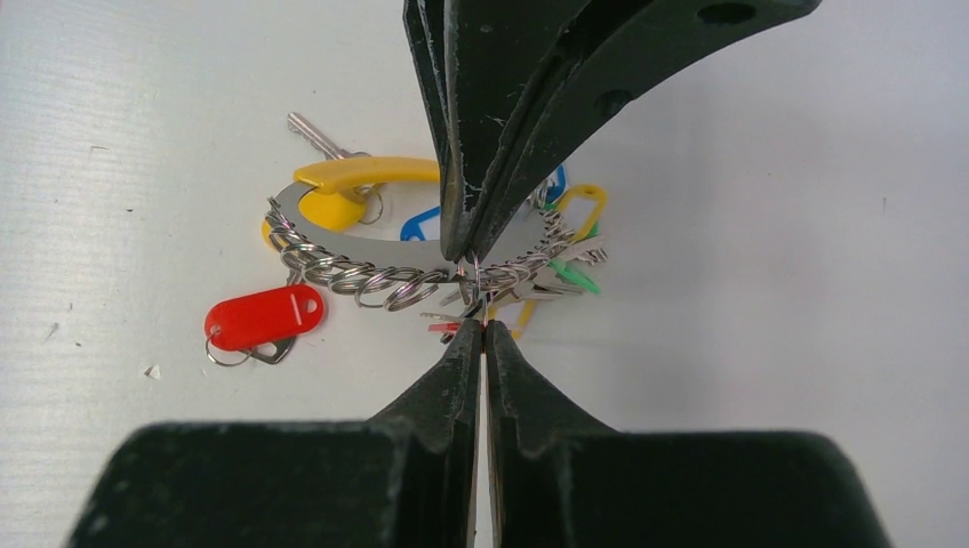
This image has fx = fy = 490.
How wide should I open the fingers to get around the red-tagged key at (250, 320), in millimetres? Approx. 22 millimeters
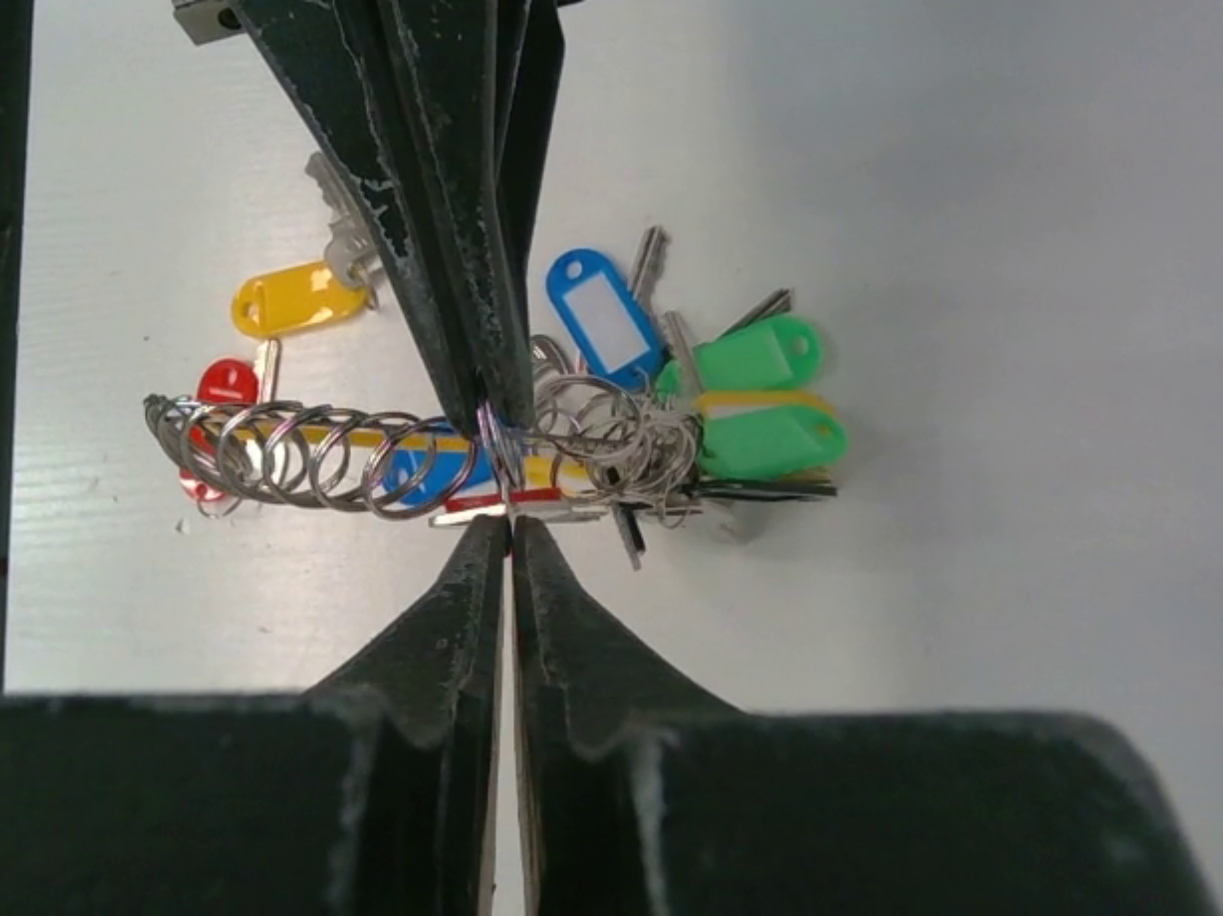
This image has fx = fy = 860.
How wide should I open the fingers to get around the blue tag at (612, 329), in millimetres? Approx. 21 millimeters
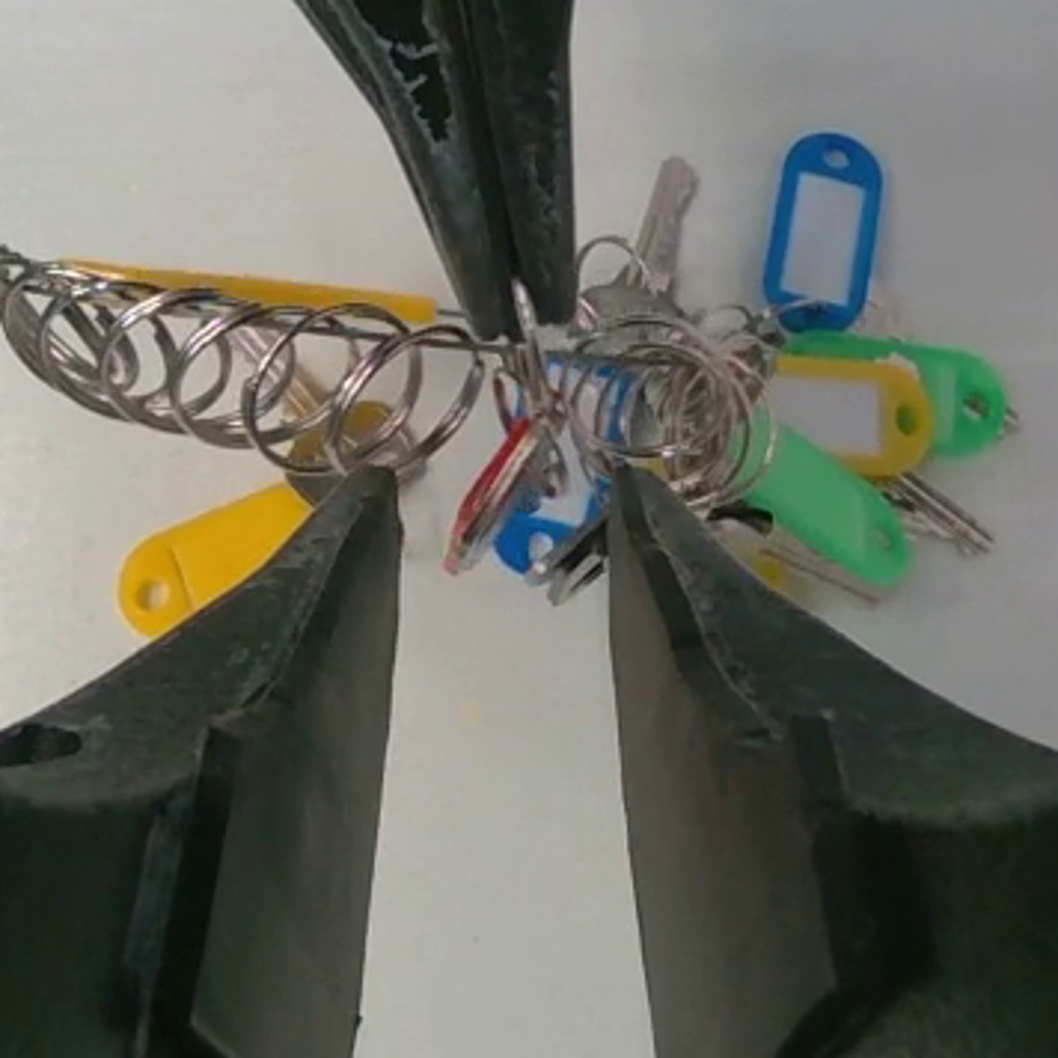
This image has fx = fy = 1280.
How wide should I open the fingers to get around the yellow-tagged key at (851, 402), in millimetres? Approx. 21 millimeters
